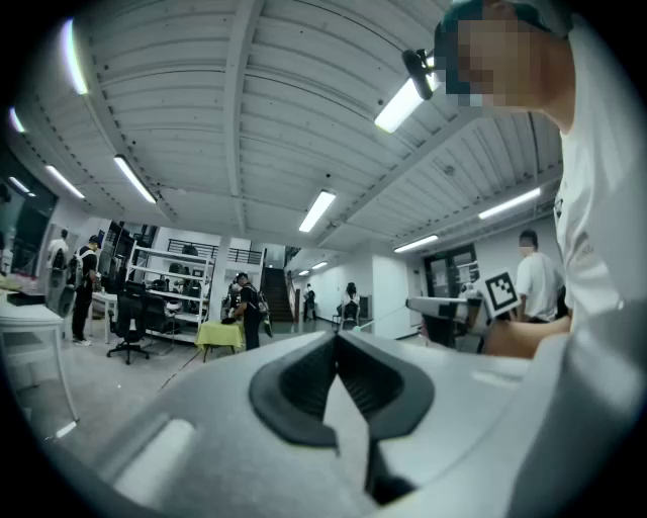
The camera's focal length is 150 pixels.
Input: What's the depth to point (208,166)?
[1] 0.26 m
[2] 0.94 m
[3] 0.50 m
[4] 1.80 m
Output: [4]
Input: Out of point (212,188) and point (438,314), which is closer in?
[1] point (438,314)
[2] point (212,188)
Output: [1]
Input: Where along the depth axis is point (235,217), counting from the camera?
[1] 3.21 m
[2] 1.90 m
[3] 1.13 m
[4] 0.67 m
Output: [1]
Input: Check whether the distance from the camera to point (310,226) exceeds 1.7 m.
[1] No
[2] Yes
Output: [2]
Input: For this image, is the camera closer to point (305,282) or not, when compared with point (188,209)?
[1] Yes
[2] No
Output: [2]
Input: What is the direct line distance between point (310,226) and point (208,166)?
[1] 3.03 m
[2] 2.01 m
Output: [2]
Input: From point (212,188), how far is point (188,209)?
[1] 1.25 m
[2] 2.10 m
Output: [1]
